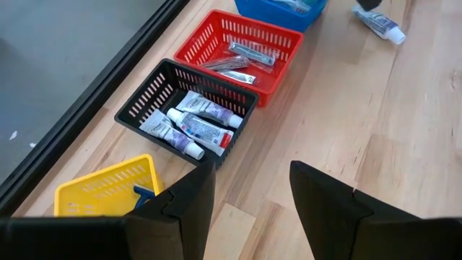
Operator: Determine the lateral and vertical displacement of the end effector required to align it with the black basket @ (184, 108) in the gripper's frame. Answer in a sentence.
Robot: Move the gripper 80 millimetres to the left and 27 millimetres down.
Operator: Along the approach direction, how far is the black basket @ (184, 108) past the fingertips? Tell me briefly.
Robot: Around 226 millimetres to go.
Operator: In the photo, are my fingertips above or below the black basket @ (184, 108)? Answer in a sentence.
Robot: The fingertips appear below the black basket @ (184, 108) in the photo.
